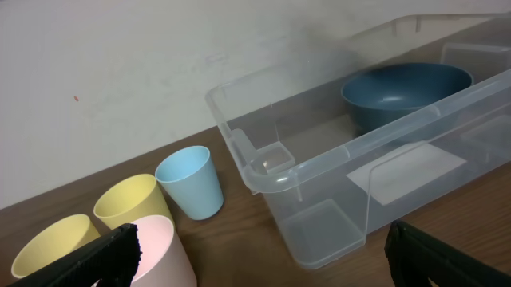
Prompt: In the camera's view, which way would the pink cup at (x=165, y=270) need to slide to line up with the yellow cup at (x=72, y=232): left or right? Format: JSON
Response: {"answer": "left"}

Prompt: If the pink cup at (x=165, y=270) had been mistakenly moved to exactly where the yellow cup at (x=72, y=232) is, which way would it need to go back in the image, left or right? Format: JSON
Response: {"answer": "right"}

